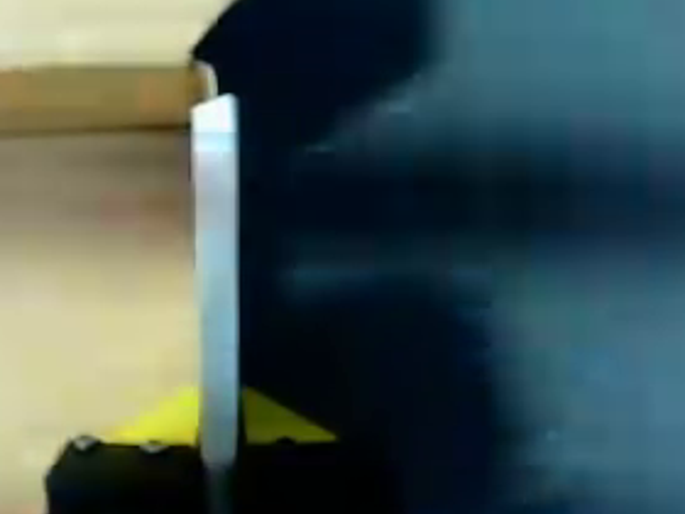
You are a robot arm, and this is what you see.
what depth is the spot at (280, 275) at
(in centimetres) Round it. 11 centimetres.
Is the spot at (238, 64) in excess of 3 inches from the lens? Yep.
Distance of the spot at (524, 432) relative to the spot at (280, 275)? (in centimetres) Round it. 8 centimetres.
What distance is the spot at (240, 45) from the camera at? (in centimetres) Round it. 10 centimetres.
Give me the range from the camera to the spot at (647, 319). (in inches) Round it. 5 inches.
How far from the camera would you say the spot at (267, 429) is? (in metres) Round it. 0.09 metres.
